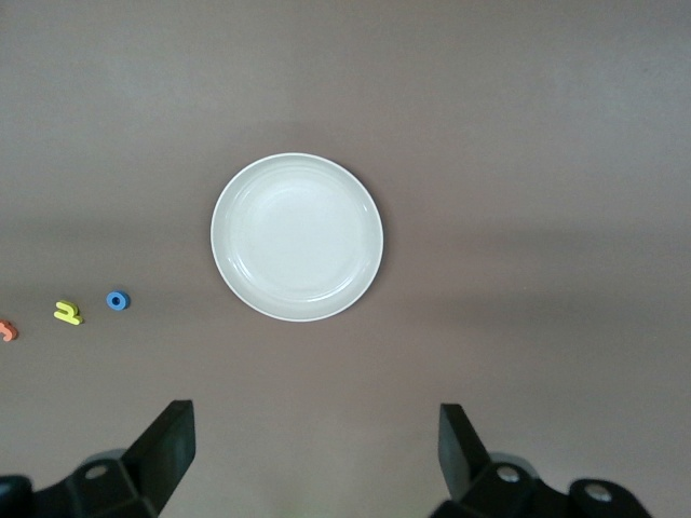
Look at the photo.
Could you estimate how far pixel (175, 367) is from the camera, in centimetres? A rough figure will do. Around 56 centimetres
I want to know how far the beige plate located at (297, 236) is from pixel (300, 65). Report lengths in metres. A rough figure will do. Around 0.19 metres
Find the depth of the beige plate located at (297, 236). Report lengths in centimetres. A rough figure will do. Around 50 centimetres
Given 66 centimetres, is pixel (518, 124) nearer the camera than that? Yes
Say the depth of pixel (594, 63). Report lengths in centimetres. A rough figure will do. Around 44 centimetres
